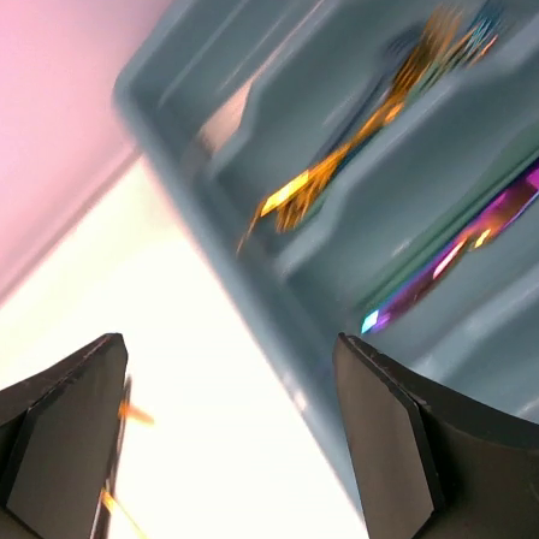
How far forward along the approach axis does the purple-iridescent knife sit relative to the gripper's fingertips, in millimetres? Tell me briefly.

160 millimeters from the fingertips.

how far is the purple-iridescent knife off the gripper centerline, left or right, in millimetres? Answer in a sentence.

My estimate is 186 millimeters to the right.

